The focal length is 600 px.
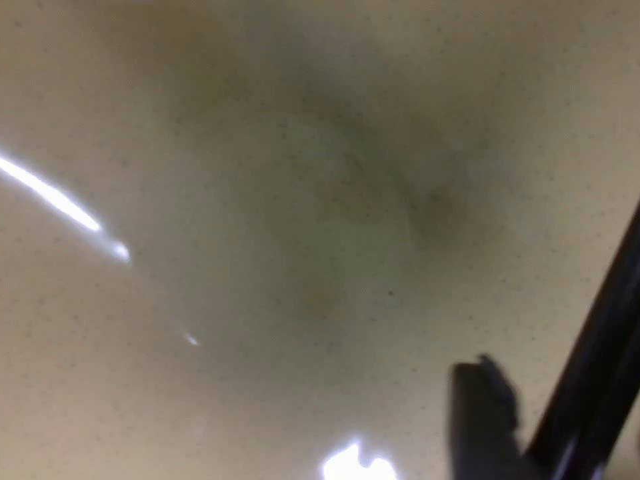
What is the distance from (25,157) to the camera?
0.181 meters

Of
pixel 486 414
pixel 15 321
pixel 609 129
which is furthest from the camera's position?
pixel 15 321

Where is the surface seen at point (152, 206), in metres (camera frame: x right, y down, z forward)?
(-0.050, -0.010, 0.182)

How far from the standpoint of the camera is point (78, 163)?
0.180 meters

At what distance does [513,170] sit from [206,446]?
132 mm

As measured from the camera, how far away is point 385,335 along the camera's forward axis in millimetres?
187

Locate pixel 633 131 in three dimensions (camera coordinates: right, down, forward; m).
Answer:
(0.086, -0.030, 0.164)

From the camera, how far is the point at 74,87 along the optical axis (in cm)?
17.3

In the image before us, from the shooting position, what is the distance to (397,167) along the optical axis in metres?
0.172

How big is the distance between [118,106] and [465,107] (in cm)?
9.7

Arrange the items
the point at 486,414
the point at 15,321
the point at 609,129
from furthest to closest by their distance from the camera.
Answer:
the point at 15,321, the point at 609,129, the point at 486,414

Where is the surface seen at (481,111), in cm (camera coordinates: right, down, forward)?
(4.5, -3.5, 16.6)

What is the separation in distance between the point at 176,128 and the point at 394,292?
0.261 feet

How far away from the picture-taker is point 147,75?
0.171 metres

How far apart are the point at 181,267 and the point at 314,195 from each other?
1.85 inches

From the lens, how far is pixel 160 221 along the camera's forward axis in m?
0.183

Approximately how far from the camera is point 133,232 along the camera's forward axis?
185 mm

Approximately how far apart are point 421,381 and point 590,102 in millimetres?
96

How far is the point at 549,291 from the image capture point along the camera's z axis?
17.9 centimetres

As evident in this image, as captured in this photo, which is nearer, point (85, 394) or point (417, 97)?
point (417, 97)

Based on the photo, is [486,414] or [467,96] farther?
[467,96]

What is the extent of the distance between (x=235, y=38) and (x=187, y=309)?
82mm
